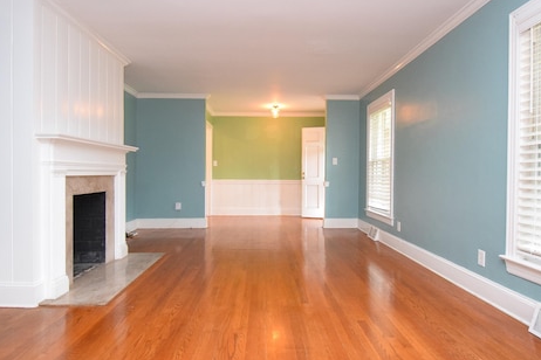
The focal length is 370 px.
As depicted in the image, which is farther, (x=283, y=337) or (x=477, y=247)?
(x=477, y=247)

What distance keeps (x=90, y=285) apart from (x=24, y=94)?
5.36 feet

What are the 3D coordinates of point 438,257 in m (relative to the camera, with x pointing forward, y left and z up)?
(3.54, -1.62, -0.75)

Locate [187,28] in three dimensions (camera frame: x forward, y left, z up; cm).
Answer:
(349, 79, 144)

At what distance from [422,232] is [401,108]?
1621mm

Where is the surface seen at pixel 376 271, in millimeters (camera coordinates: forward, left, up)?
(3669, -1058, -920)

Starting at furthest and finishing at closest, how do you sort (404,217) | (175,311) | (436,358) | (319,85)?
1. (319,85)
2. (404,217)
3. (175,311)
4. (436,358)

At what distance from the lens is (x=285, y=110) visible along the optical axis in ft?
26.1

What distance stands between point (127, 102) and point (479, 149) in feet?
17.0

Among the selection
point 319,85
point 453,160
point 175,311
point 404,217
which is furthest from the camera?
point 319,85

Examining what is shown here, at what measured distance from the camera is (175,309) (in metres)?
2.62

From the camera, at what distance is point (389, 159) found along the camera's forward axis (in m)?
5.12

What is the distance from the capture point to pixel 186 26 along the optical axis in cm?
343

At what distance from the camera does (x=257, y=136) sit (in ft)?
28.0

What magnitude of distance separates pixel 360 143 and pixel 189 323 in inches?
194

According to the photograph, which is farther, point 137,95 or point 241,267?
point 137,95

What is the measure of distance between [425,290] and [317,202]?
16.6ft

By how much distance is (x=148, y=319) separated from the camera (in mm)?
2432

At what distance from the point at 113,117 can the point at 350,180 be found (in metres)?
4.12

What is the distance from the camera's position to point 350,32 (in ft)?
11.7

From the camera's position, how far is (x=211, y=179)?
27.8 feet

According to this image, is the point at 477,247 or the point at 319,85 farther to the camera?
the point at 319,85

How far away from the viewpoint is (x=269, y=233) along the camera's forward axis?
6.11 meters
